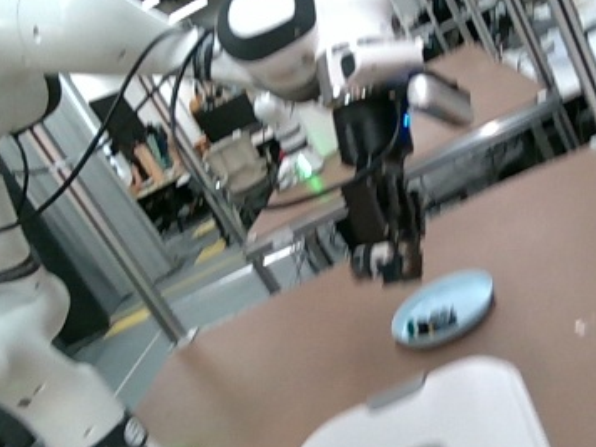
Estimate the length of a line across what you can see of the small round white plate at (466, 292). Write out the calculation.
True span ≈ 18.5 cm
Edge pixels: (393, 336), (492, 286)
Apparent span = √((492 - 393)² + (336 - 286)²) = 111 px
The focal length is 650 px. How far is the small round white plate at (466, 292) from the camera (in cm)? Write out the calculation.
Depth = focal length × true span / apparent span = 650 × 18.5 / 111 = 108.3 cm
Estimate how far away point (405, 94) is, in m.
0.622
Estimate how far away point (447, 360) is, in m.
0.962
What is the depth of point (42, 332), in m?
0.889
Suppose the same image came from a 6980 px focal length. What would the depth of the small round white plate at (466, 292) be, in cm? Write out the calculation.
Depth = focal length × true span / apparent span = 6980 × 18.5 / 111 = 1163.3 cm
